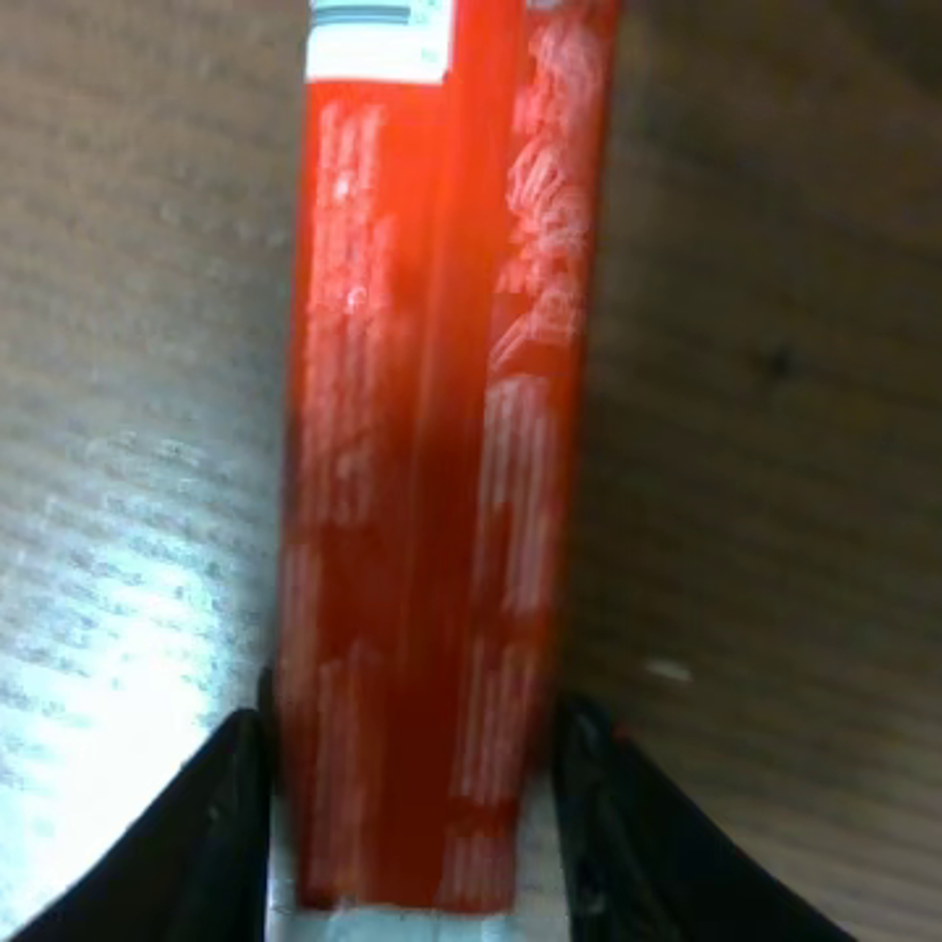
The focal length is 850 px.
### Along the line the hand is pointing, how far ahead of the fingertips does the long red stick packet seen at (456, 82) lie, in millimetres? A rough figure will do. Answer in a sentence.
Ignoring sideways offset, the long red stick packet seen at (456, 82) is ahead of the fingertips along the approach axis by 15 millimeters.

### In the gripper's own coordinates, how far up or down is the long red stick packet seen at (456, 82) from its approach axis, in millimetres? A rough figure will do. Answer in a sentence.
The up/down move of the end effector in its own frame that lines it up with the long red stick packet seen at (456, 82) is 71 millimeters up.

